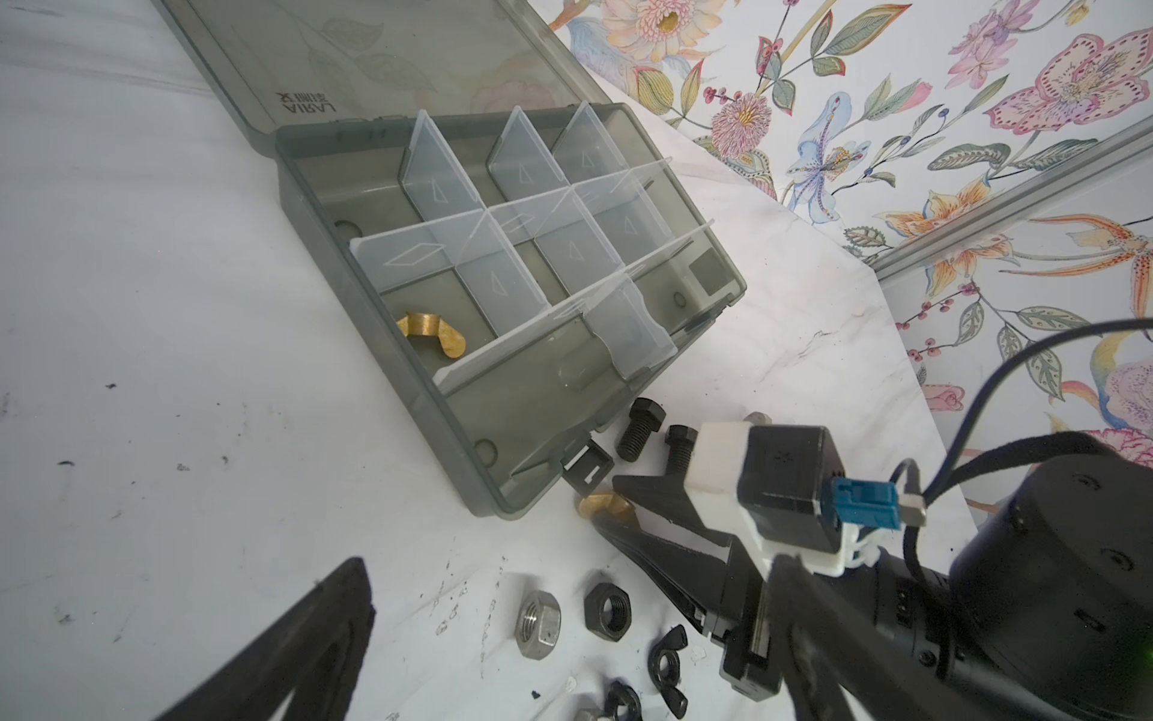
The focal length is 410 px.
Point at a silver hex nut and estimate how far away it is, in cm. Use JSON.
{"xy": [539, 623], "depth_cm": 19.0}
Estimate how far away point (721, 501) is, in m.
0.143
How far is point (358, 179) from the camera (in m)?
0.238
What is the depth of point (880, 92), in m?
0.552
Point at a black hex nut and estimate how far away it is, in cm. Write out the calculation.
Position in the image: (608, 608)
Edge pixels: (584, 612), (631, 612)
Span in the image = 631 − 584 = 47 px
Real span ≈ 2.7 cm
Distance = focal length × real span ÷ span in the image = 410 × 2.7 ÷ 47 = 23.6 cm
